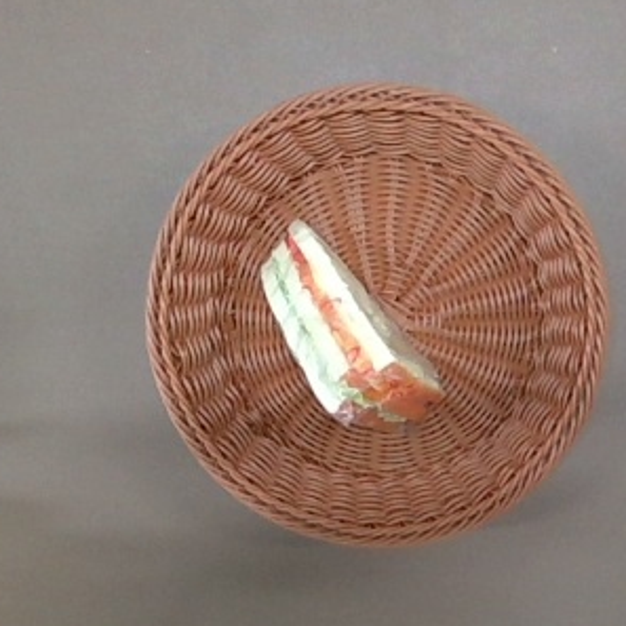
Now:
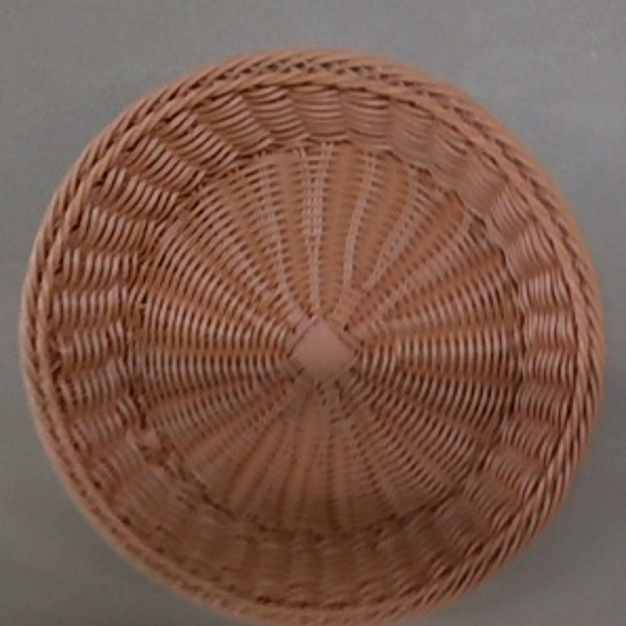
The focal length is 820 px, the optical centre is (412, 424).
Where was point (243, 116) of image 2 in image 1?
[292, 147]
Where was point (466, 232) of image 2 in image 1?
[479, 206]
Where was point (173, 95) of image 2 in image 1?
[240, 140]
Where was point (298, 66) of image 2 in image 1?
[330, 101]
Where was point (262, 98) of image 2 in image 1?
[305, 130]
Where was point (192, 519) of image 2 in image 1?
[300, 475]
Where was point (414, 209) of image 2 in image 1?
[435, 196]
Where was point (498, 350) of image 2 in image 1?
[520, 296]
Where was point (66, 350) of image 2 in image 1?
[183, 354]
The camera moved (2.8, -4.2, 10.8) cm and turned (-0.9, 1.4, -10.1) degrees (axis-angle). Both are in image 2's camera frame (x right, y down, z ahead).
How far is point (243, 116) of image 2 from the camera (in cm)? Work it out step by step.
Match in image 1: (292, 147)
Lens distortion: small
Without the rotation = (292, 147) rotated by (0.9, -1.4, 10.1) degrees = (323, 113)
Shift in x = 323 - 243 = 80 px
Pixels from centre = 323 - 412 = -89 px
Depth = (focal length * move right - pixels from centre * move ahead) / shift = (820 * 2.8 - (-89) * 10.8) / 80 = (2296 - (-961.2)) / 80 = 3257.2 / 80 = 40.7 cm
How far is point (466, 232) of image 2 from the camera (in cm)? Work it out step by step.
Match in image 1: (479, 206)
Lens distortion: small
Without the rotation = (479, 206) rotated by (0.9, -1.4, 10.1) degrees = (498, 206)
Shift in x = 498 - 466 = 32 px
Pixels from centre = 498 - 412 = 86 px
Depth = (focal length * move right - pixels from centre * move ahead) / shift = (820 * 2.8 - 86 * 10.8) / 32 = (2296 - 928.8) / 32 = 1367.2 / 32 = 42.7 cm
